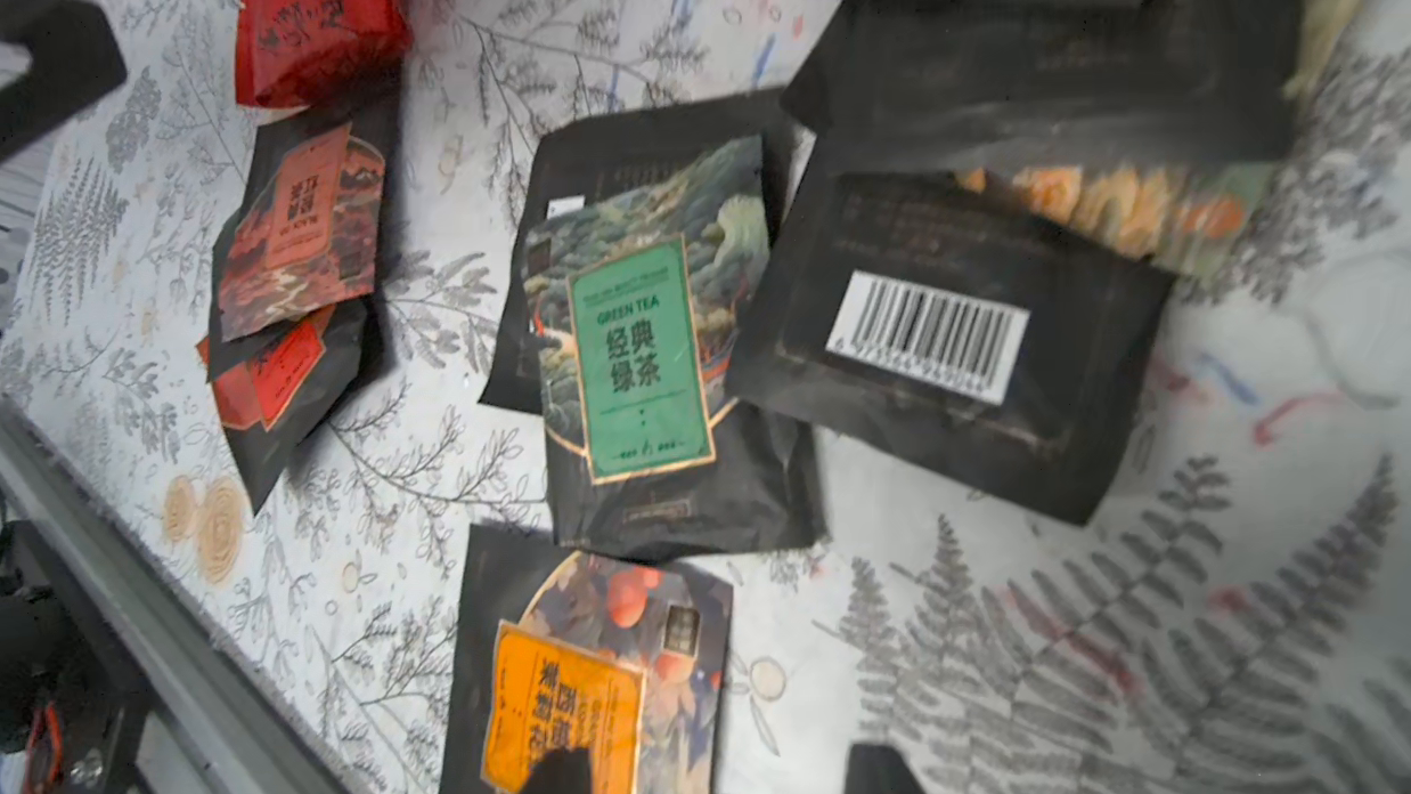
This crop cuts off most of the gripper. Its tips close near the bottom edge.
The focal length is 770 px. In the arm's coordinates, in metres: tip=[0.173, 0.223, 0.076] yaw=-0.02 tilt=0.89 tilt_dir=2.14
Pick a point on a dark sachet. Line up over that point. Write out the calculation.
Dark sachet: at (677, 472)
Where the gripper would land: (911, 707)
Offset right in the picture ≈ -0.051 m
Offset up in the picture ≈ 0.043 m
Picture right, in the arm's axes = (cos(yaw), sin(yaw)) = (cos(-0.02), sin(-0.02)) = (1.000, -0.020)
Picture up, in the arm's axes = (-sin(yaw), cos(yaw)) = (0.020, 1.000)
Move = offset right × picture right + offset up × picture up = -0.051 × (1.000, -0.020) + 0.043 × (0.020, 1.000) = (-0.050, 0.044) m
Goal = tip + move = (0.173, 0.223) + (-0.050, 0.044) = (0.123, 0.267) m
Distance to move = √((-0.050)² + 0.044²) = 0.067 m
Already lined up (within 0.02 m)? 0.067 ≥ 0.02, so no
